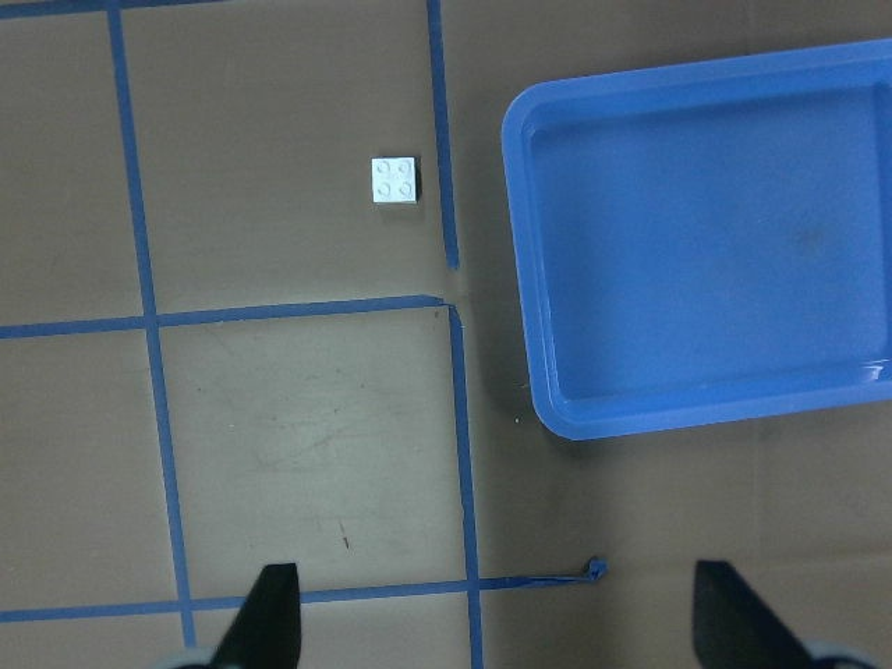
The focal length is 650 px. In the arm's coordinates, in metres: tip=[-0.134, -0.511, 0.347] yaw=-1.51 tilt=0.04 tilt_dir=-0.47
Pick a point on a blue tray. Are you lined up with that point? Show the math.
Blue tray: at (701, 205)
Where the gripper would land: (459, 373)
Error right in the image ≈ 0.192 m
Error up in the image ≈ 0.129 m
Image right, in the arm's axes = (cos(yaw), sin(yaw)) = (cos(-1.51), sin(-1.51)) = (0.061, -0.998)
Image up, in the arm's axes = (-sin(yaw), cos(yaw)) = (0.998, 0.061)
Move = error right × image right + error up × image up = 0.192 × (0.061, -0.998) + 0.129 × (0.998, 0.061) = (0.140, -0.184) m
Target = tip + move = (-0.134, -0.511) + (0.140, -0.184) = (0.006, -0.695) m
Distance to move = √(0.140² + (-0.184)²) = 0.231 m
Lined up (within 0.02 m)? 0.231 ≥ 0.02, so no
